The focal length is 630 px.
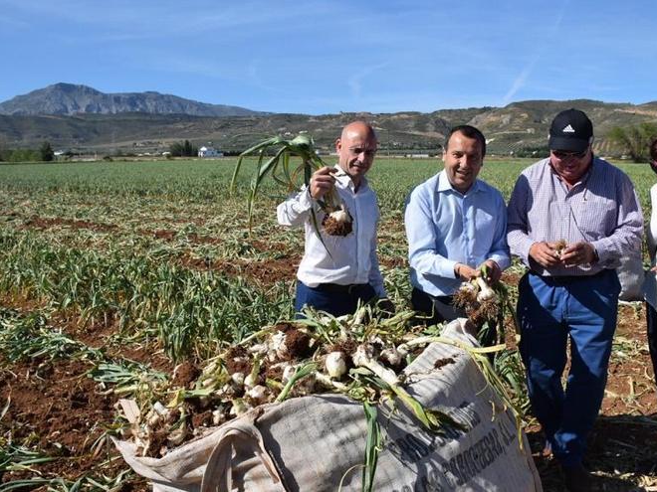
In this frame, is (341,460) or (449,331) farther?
(449,331)

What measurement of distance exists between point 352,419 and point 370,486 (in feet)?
0.70

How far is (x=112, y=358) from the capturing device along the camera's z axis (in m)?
4.98

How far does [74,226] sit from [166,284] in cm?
960

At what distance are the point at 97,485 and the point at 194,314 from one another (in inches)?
74.0

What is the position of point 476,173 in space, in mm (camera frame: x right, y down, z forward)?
(727, -357, 3056)

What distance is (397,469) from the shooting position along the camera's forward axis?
204 centimetres

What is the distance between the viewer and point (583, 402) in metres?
3.04

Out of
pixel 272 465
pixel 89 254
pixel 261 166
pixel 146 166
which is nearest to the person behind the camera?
pixel 272 465

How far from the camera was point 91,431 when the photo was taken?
12.2 ft

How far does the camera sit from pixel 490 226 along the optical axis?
3.16 metres

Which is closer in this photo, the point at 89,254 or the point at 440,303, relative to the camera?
the point at 440,303

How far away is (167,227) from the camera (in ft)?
45.2

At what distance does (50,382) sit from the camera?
459cm

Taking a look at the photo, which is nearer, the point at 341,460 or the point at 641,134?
the point at 341,460

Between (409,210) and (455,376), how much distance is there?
1109 millimetres

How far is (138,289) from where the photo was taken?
5965 millimetres

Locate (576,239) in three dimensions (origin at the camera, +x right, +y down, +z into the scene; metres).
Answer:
(1.22, -0.03, 3.03)

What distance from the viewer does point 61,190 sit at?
26849mm

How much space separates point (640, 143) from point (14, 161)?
64.7 metres

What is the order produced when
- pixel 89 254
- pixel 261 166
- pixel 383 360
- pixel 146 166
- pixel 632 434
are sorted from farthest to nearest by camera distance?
pixel 146 166 > pixel 89 254 > pixel 632 434 > pixel 261 166 > pixel 383 360

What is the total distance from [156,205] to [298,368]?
17.4 metres

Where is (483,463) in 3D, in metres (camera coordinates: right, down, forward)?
(0.57, 0.80, 2.29)
